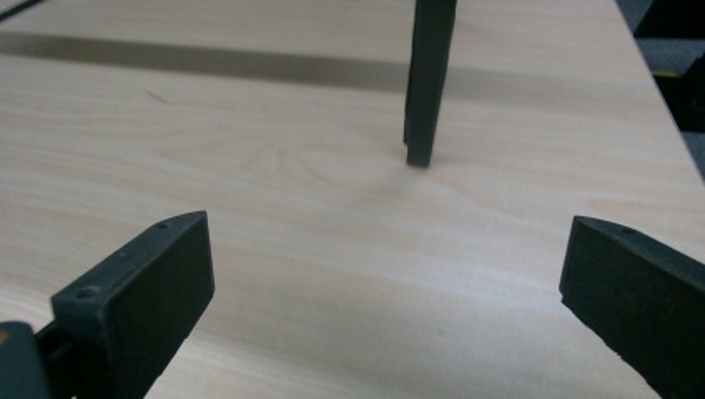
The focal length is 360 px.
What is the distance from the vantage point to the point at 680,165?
0.743 ft

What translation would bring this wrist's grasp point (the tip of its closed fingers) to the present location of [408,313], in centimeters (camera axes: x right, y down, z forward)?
(1.8, 4.8, 6.1)

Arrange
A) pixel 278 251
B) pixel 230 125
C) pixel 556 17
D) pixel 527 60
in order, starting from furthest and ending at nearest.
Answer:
1. pixel 556 17
2. pixel 527 60
3. pixel 230 125
4. pixel 278 251

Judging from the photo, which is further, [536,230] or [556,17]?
[556,17]

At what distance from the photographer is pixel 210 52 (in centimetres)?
34.1

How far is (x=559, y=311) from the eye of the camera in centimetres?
17.3

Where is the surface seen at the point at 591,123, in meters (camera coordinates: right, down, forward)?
(0.170, -0.053, 0.255)

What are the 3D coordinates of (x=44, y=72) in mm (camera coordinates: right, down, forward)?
(-282, -116, 329)

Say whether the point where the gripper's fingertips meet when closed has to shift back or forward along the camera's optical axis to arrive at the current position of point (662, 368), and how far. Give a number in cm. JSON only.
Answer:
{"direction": "back", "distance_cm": 4.2}

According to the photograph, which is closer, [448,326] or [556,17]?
[448,326]

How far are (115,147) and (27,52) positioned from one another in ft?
0.70

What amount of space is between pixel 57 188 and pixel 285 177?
14.6 cm

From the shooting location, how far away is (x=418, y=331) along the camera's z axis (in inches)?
6.60

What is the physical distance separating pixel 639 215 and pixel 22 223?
0.36 metres

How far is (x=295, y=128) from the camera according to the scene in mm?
262

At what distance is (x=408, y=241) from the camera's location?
200mm

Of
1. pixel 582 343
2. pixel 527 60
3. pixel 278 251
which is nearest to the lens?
pixel 582 343

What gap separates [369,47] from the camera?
0.34m

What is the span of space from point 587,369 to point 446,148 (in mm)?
145

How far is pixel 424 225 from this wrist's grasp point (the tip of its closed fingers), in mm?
100

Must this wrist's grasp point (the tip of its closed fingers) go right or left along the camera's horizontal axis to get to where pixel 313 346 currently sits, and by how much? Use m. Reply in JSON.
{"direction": "left", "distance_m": 0.026}

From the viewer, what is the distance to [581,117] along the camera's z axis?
261 millimetres

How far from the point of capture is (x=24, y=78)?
32.1cm

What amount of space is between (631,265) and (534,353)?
0.338ft

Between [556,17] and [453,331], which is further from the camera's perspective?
[556,17]

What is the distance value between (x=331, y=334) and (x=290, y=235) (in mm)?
62

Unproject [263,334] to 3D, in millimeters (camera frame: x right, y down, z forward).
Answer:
(-41, 64, 169)
